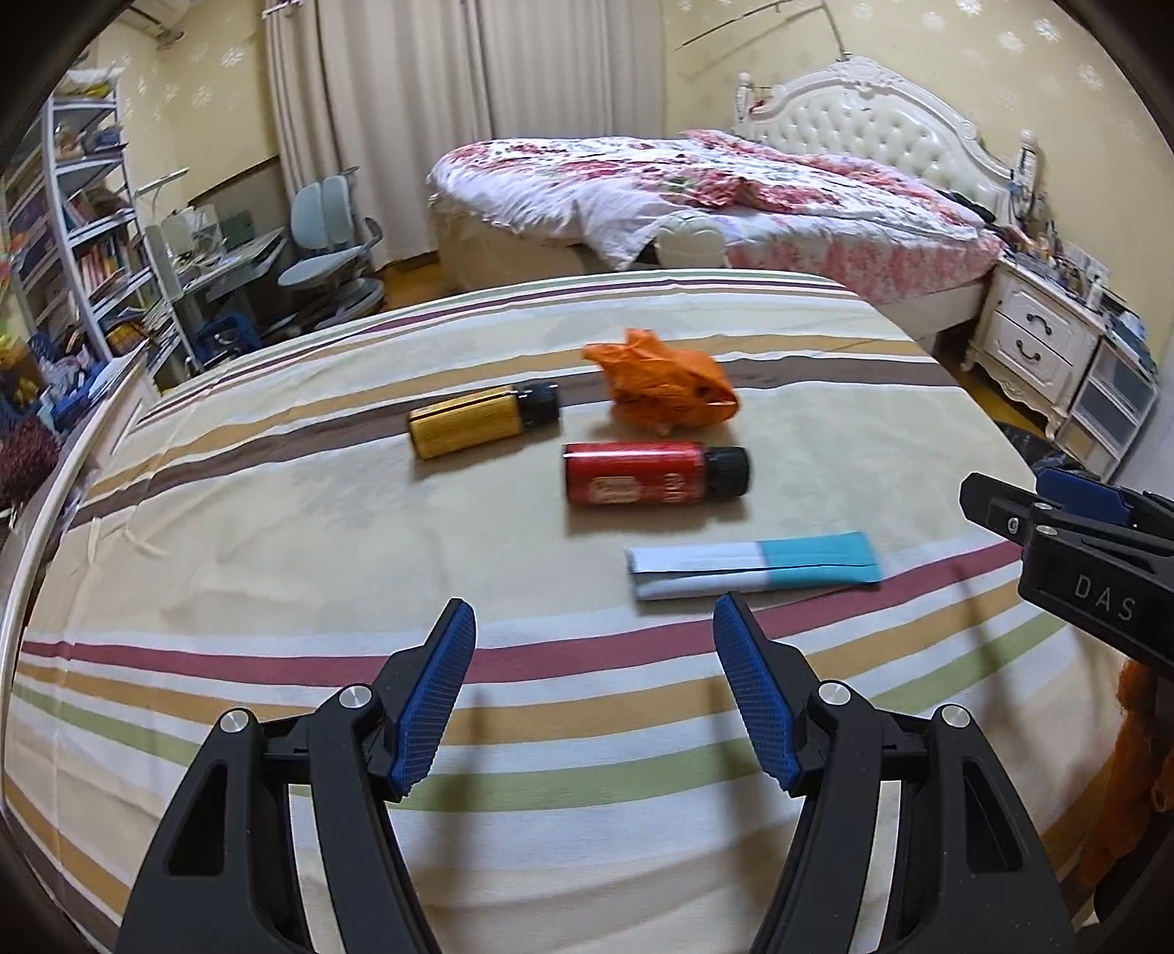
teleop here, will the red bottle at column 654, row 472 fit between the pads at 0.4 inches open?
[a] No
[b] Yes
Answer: [a]
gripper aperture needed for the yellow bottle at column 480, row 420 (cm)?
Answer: 2.3 centimeters
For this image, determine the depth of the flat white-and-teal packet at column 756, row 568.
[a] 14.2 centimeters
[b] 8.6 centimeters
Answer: [a]
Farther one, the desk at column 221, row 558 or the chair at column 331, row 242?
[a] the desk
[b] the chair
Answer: [b]
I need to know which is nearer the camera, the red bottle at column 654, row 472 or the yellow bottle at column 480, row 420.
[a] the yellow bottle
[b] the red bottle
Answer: [b]
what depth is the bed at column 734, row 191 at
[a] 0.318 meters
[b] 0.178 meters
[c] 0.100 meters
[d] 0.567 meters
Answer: [d]
